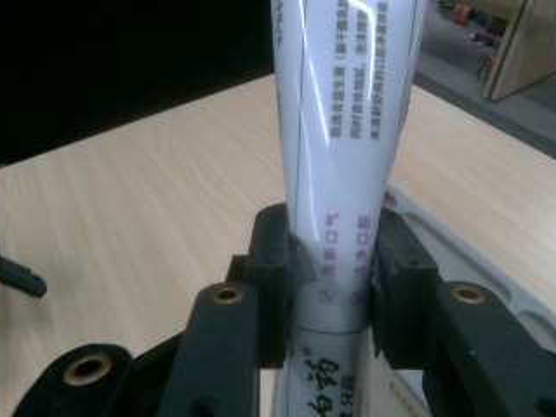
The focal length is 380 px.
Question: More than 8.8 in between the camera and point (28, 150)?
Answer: yes

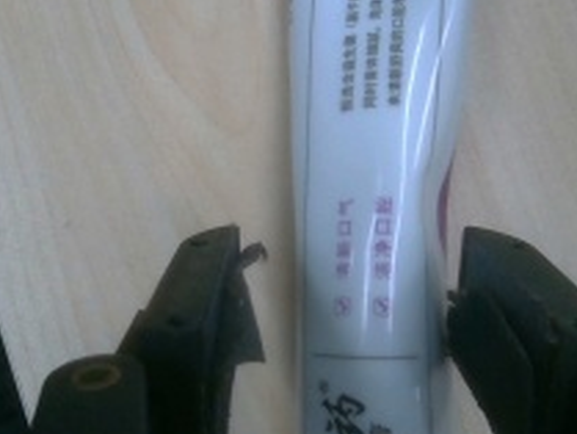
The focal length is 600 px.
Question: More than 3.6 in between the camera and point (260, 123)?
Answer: yes

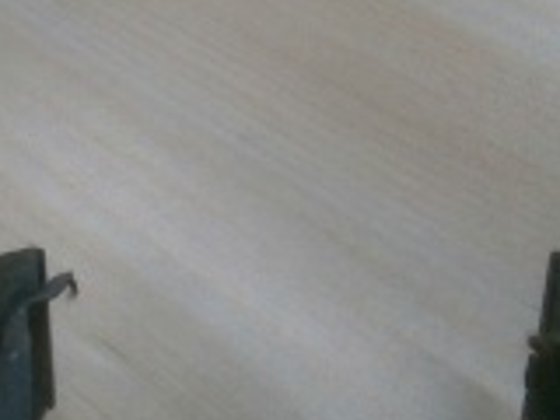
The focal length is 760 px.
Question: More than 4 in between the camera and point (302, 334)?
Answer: yes

